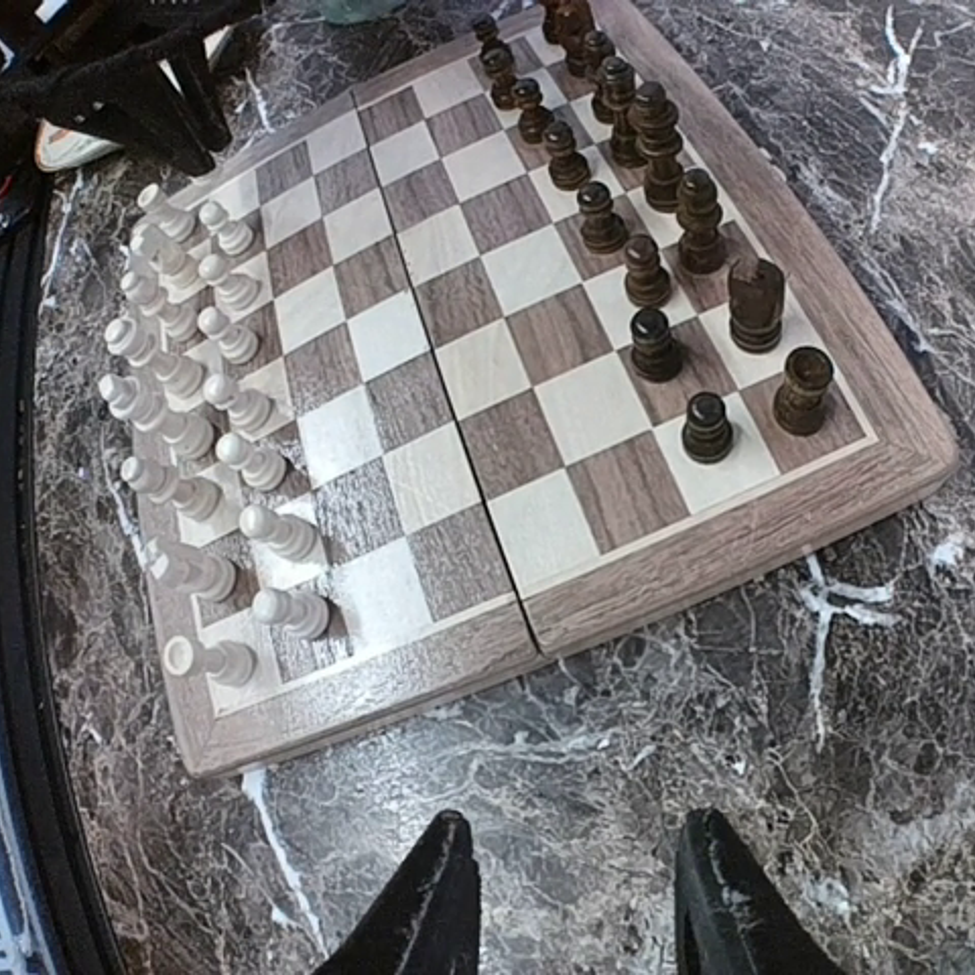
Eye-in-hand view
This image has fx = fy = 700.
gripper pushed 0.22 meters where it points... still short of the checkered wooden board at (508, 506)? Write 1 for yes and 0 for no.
0
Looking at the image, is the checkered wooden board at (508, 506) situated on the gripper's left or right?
left
